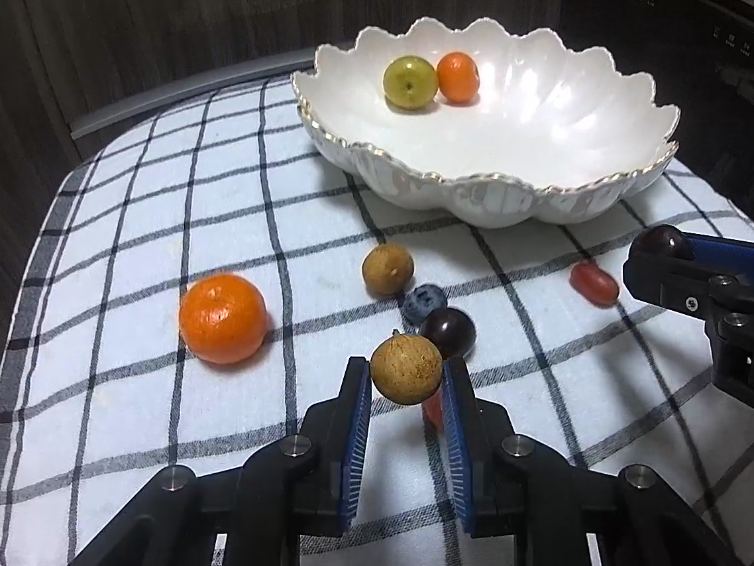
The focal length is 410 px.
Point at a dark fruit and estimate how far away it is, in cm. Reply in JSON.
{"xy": [448, 328], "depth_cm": 17.6}
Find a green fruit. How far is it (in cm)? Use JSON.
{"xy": [411, 82], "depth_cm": 31.3}
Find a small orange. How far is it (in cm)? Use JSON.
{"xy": [224, 319], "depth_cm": 16.8}
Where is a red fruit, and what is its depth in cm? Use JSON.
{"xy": [588, 277], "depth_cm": 20.6}
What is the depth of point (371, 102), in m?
0.332
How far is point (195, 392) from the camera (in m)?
0.173
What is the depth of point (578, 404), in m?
0.168
